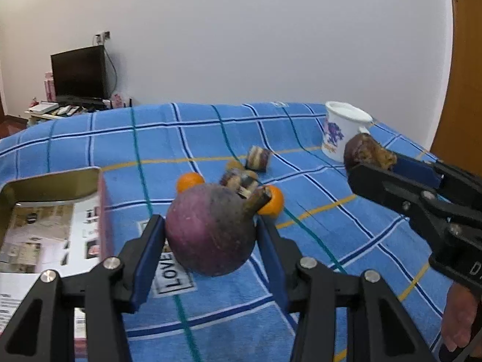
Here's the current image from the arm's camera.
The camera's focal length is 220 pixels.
[request] Find the true width of the purple round fruit seen at (209, 223).
[reply] Looks like 0.046 metres.
[request] What is the direct line distance between the dark television seen at (79, 73) and the blue plaid cloth seen at (221, 333)?
[reply] 1.991 metres
[request] How far does the dark television seen at (79, 73) lie from the point of view of this shot?
[reply] The depth is 1.536 metres.
